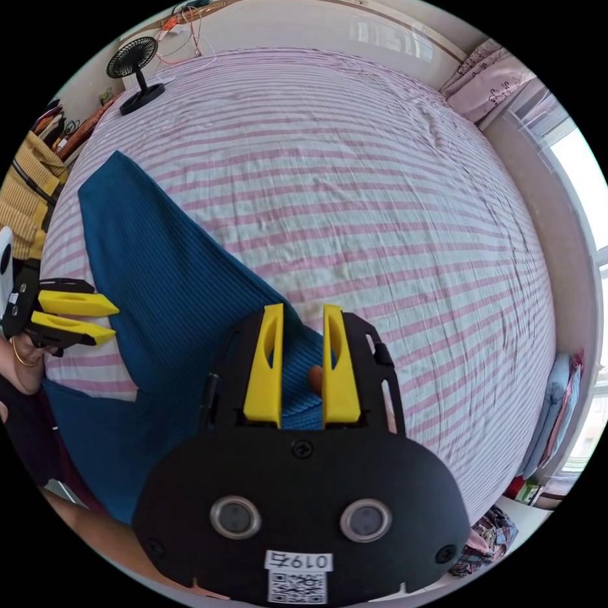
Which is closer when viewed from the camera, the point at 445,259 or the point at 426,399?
the point at 426,399

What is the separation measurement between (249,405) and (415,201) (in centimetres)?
30.8

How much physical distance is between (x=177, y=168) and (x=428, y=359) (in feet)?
1.322

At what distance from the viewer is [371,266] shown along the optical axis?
0.629 ft

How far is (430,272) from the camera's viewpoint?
20.2 centimetres

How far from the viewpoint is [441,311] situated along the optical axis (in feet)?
0.647

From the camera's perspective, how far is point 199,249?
15.3cm

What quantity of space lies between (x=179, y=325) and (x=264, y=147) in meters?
0.244

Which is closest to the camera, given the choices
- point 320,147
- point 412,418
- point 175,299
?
point 175,299

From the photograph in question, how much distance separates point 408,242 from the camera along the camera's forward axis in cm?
20.3

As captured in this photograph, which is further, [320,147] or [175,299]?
[320,147]

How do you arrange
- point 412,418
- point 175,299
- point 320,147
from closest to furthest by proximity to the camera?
point 175,299 < point 412,418 < point 320,147

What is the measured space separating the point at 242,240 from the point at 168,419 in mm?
197

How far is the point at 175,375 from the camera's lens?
136 millimetres

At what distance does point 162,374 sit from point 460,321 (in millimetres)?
363

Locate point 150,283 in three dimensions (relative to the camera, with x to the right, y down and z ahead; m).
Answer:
(-0.151, -0.020, 0.141)

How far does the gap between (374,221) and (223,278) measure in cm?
18.2

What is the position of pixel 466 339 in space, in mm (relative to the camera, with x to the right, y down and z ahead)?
(233, 50, 196)

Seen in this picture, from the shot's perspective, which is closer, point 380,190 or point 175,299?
point 175,299

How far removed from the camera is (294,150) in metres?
0.197

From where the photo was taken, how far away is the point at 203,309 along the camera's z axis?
0.484 feet

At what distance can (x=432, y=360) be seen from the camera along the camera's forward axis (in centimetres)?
18.5

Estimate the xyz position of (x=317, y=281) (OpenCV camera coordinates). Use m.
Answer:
(0.014, -0.023, 0.181)
